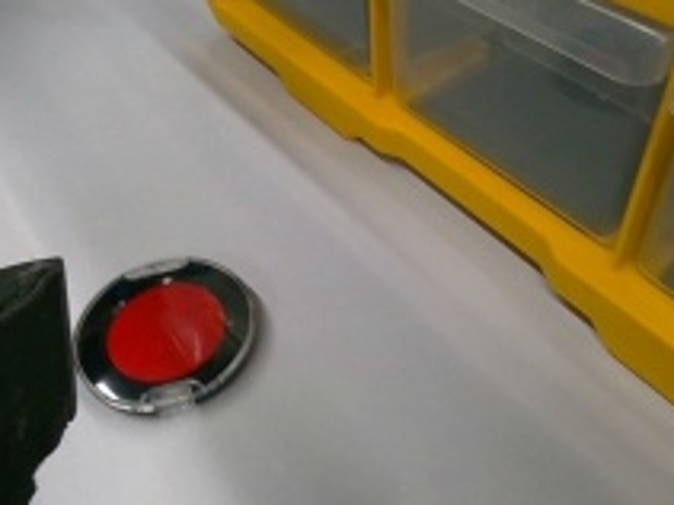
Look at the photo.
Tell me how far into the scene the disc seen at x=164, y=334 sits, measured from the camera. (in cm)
Approx. 23.7 cm.
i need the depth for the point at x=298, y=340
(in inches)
Approx. 9.4 in.
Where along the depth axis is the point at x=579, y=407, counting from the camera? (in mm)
Approx. 213 mm.
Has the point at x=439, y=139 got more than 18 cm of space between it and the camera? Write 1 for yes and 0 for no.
1
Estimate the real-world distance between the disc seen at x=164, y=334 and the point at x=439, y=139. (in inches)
Approx. 5.0 in.
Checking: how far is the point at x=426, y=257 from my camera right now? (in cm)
Approx. 25.9 cm.
